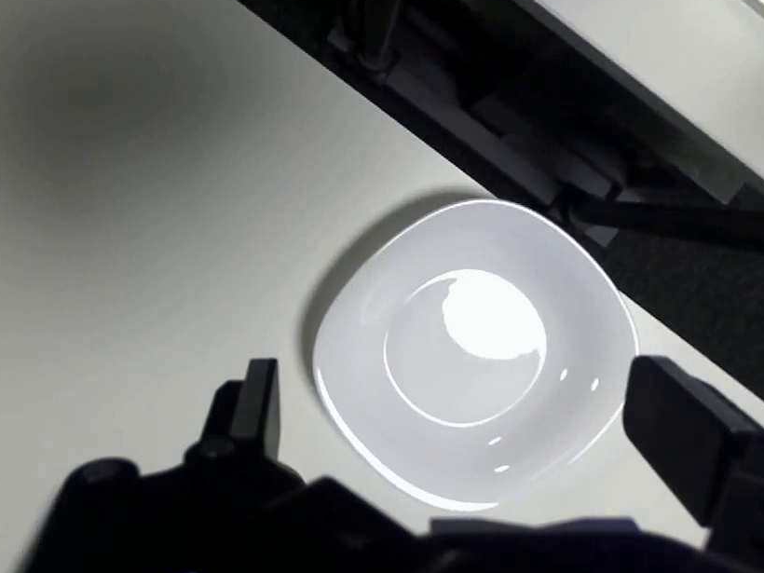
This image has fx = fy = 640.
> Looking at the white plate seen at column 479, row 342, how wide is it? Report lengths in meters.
About 0.215 meters across.
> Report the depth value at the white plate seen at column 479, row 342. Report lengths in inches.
That's 19.0 inches.
